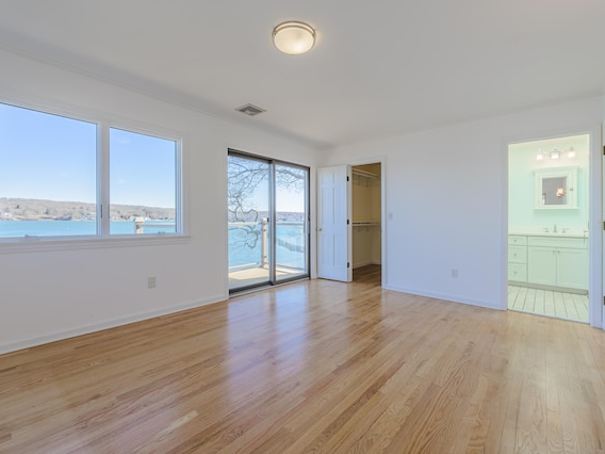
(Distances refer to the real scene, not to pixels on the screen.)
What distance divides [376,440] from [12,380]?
240 centimetres

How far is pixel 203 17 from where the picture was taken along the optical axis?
2.02m

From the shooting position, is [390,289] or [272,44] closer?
[272,44]

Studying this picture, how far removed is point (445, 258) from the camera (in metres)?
4.26

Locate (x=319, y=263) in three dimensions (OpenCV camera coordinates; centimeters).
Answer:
(31, 69, 564)

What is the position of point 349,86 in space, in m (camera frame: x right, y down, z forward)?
(0.48, -1.42, 3.04)

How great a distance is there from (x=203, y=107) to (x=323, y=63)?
172cm

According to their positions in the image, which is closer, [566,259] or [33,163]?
[33,163]

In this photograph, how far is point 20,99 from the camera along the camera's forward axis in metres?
2.43

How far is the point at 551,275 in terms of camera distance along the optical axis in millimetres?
4607

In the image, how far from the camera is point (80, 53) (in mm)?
2441

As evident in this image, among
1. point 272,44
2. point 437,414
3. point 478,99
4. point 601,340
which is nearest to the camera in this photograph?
point 437,414

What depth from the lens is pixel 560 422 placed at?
1.67 metres

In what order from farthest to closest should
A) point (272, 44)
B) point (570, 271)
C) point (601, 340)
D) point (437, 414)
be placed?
point (570, 271), point (601, 340), point (272, 44), point (437, 414)

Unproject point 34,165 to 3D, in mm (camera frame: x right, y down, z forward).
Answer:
(-2366, -541, 2554)

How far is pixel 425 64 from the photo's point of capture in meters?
2.62

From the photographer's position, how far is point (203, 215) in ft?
12.5

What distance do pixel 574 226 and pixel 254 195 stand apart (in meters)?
5.09

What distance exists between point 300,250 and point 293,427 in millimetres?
3977

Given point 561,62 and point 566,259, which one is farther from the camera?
point 566,259

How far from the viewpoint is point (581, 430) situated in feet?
5.31

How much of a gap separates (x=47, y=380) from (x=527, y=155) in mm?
6767

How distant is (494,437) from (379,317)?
1.87 m
